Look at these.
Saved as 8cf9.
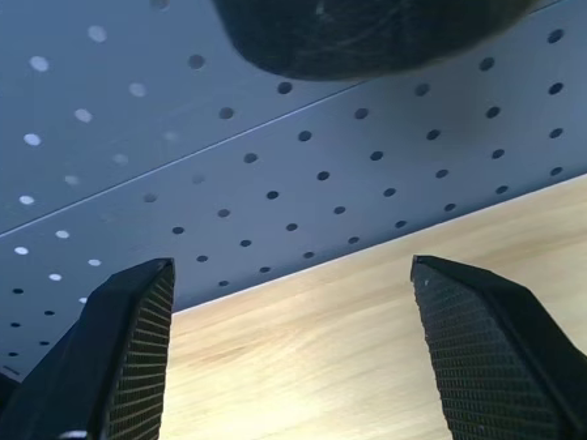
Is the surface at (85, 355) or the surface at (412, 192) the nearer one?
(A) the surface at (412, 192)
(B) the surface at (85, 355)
(B)
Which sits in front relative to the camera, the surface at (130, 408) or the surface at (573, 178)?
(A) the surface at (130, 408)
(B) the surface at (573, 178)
(A)
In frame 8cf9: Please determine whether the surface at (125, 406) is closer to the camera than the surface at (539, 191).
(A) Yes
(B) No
(A)
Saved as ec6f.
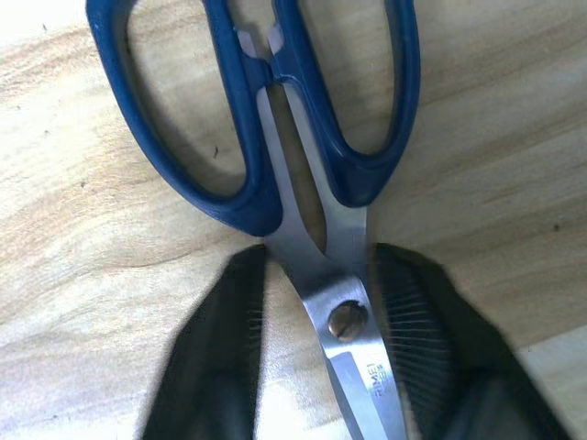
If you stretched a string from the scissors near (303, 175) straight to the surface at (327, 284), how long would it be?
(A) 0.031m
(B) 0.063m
(A)
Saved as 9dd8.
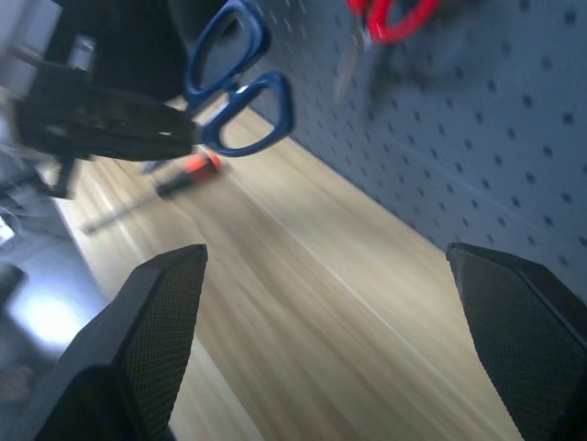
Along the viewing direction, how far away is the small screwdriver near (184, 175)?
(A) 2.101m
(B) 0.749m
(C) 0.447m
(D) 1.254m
(C)
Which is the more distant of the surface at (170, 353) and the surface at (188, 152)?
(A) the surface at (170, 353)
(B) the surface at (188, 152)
(B)
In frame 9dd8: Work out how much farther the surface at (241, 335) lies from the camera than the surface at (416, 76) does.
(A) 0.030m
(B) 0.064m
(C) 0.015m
(B)
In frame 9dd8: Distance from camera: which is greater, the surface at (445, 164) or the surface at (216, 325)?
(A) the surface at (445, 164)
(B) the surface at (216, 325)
(B)
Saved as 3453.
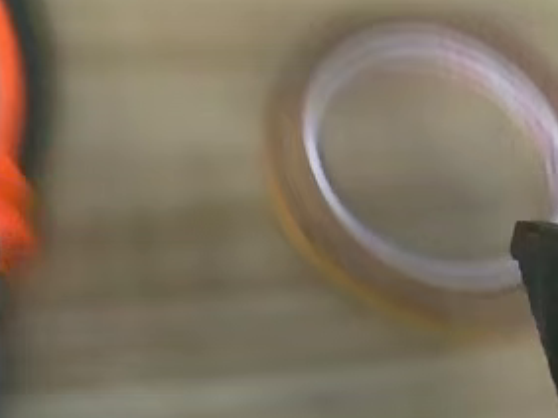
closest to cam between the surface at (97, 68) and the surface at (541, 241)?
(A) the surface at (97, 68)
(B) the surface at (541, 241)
(B)
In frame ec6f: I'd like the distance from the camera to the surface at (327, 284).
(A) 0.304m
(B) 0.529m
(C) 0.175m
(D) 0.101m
(D)
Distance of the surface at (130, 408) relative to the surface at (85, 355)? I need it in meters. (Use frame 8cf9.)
0.009m
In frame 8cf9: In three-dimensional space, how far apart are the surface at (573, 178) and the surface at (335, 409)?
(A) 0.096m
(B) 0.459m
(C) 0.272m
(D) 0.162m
(D)
